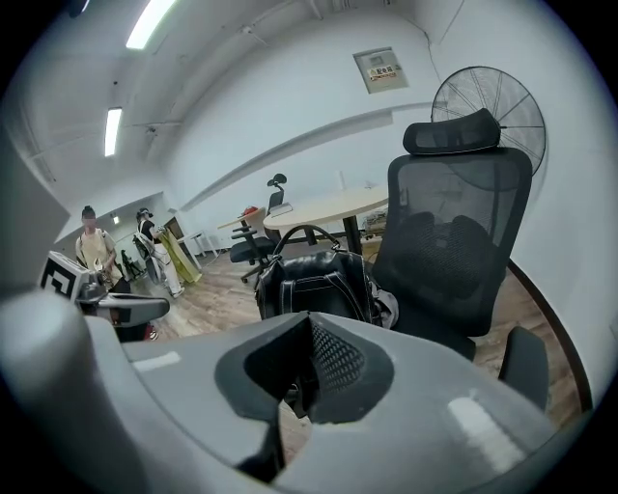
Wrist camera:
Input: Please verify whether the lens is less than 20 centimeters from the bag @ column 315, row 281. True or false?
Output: false
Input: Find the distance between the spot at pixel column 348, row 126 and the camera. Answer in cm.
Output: 136.8 centimeters
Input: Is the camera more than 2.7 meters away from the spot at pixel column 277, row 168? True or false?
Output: false
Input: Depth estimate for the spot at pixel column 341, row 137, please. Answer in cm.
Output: 145.3 centimeters
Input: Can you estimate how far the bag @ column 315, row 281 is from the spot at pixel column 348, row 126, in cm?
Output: 183.2 centimeters
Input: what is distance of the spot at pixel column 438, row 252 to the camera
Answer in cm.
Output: 37.2 centimeters
